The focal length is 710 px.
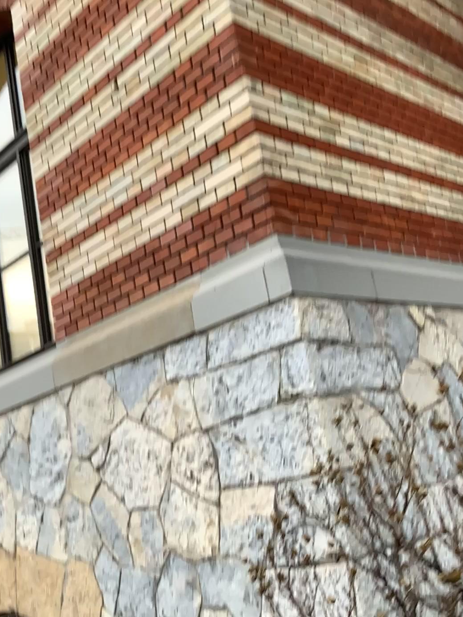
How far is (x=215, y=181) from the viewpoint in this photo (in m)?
3.36

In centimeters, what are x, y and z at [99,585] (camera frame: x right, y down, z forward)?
(-68, 143, 370)

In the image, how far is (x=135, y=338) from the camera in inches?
141

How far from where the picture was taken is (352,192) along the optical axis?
363cm

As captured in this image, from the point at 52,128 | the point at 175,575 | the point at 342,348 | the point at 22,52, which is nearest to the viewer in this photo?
the point at 342,348

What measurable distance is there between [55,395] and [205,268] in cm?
133

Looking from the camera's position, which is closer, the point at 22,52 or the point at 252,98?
the point at 252,98

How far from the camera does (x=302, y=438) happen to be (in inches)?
113

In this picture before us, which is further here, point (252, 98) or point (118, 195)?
point (118, 195)

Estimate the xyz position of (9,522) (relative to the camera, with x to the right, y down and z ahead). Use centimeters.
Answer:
(-137, 132, 444)

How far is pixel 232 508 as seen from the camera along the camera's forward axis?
309 centimetres

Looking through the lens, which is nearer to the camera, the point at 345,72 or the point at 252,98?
the point at 252,98

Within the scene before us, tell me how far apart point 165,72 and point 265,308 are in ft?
4.74

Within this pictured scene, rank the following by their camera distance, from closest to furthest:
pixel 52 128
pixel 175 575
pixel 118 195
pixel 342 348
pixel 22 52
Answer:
pixel 342 348
pixel 175 575
pixel 118 195
pixel 52 128
pixel 22 52

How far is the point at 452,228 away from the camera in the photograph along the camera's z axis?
14.0 ft

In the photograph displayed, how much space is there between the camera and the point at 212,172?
3.38 metres

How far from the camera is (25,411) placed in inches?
171

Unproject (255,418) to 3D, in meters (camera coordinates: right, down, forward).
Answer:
(0.10, 0.46, 3.01)

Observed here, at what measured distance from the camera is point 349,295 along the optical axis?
10.4 feet

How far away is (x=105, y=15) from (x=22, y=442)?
101 inches

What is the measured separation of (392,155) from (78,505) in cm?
261

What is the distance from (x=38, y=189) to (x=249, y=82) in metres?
1.84

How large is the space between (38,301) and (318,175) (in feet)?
6.77
